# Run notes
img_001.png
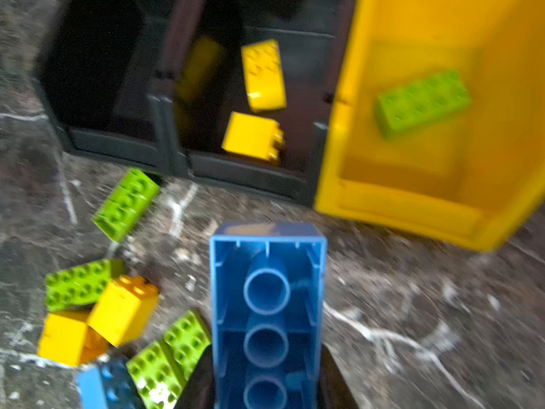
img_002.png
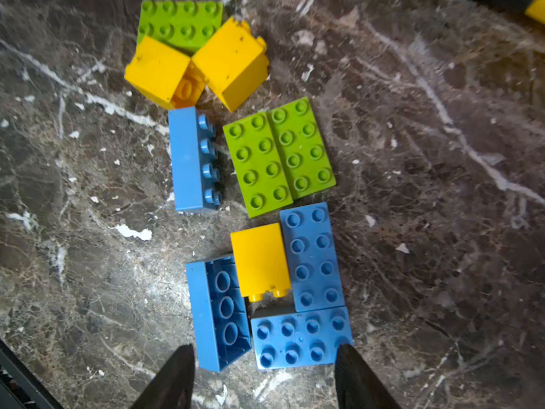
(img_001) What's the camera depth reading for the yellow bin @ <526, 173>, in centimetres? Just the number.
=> 15.1
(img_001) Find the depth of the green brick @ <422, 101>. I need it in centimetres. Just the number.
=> 20.4
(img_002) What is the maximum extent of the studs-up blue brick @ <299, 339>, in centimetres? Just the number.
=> 6.4
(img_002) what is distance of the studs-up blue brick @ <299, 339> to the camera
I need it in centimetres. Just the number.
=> 16.8
